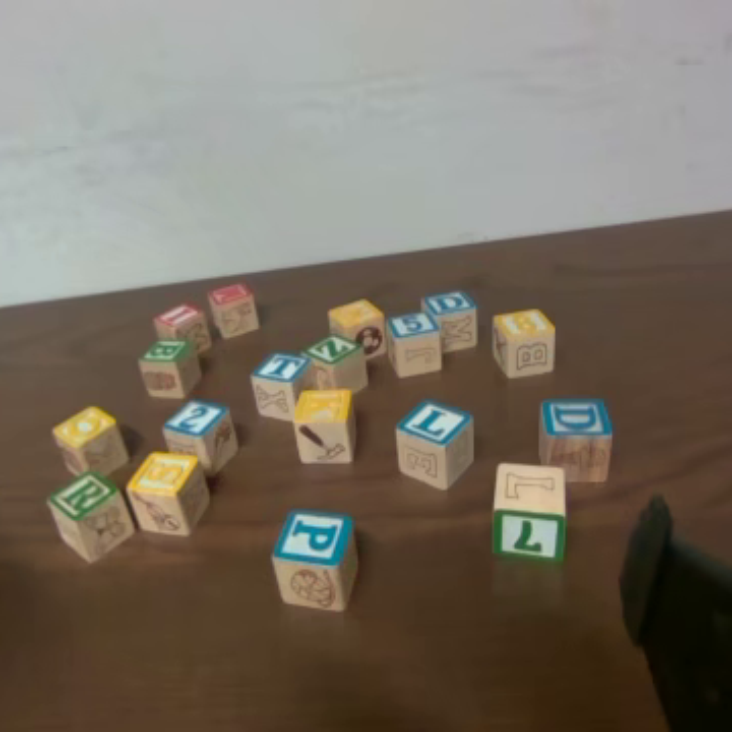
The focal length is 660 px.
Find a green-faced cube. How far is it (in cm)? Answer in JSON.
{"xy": [88, 507], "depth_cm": 32.9}
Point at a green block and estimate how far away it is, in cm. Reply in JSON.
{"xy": [527, 531], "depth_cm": 29.0}
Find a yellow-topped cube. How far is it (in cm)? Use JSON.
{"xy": [324, 413], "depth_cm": 36.5}
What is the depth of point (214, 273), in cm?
63.2
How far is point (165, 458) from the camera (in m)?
0.35
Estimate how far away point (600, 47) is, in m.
0.52
